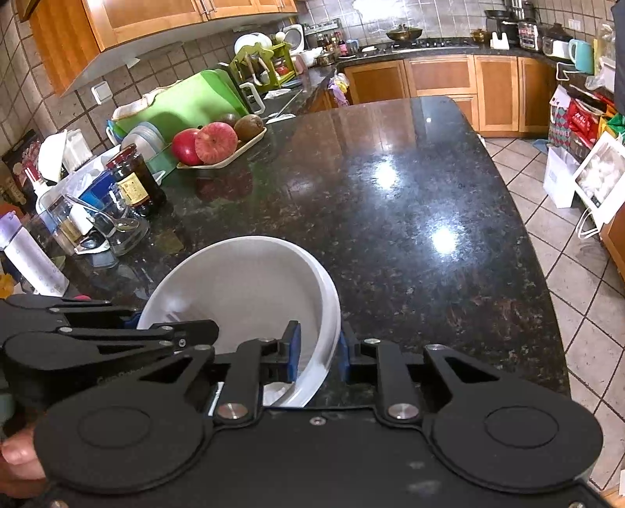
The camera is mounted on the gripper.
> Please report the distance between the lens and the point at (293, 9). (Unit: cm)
176.4 cm
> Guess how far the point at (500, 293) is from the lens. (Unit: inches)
7.1 in
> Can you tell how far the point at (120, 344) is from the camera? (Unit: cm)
10.5 cm
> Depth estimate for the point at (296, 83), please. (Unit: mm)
1585 mm
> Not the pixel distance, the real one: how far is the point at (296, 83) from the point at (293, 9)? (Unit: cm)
99.3 cm
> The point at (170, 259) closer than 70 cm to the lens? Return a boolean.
true
